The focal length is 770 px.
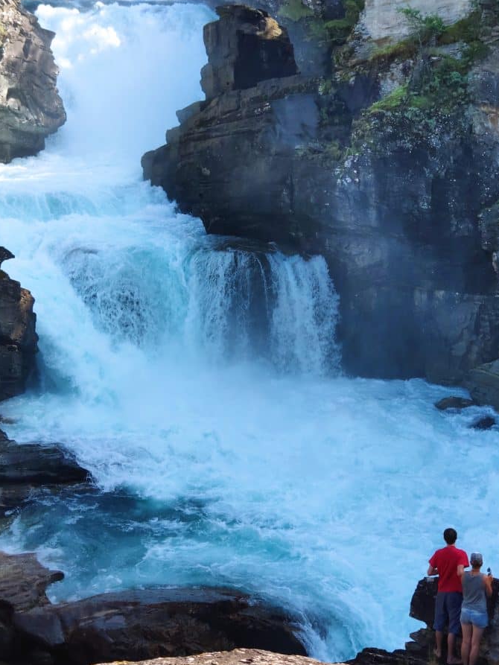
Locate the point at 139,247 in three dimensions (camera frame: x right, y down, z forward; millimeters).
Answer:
(-3085, -2384, 21619)

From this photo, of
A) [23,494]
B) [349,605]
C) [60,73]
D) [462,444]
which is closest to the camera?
[349,605]

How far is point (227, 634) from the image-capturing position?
1112cm

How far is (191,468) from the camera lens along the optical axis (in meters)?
16.0

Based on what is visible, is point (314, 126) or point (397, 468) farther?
point (314, 126)

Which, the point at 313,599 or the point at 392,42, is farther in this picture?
the point at 392,42

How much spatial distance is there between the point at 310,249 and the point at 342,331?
2586mm

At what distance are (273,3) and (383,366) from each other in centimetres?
1641

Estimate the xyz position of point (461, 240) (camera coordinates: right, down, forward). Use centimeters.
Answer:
(572, -248, 2097)

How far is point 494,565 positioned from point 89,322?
1179 cm

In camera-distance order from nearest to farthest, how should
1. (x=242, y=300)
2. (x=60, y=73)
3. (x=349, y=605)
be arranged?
(x=349, y=605) < (x=242, y=300) < (x=60, y=73)

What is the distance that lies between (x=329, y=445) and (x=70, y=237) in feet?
31.7

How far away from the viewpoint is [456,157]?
67.1ft

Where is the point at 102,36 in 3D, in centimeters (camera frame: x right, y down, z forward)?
(-617, -1241, 3216)

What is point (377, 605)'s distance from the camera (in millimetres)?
11745

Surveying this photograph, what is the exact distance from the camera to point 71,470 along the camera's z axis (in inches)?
602

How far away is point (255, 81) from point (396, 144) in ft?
24.4

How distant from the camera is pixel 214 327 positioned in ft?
70.6

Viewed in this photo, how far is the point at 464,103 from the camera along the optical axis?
804 inches

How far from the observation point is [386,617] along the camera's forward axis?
11529 millimetres

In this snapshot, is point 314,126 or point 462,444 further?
point 314,126

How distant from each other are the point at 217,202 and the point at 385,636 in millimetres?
15728

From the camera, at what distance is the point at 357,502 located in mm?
14923
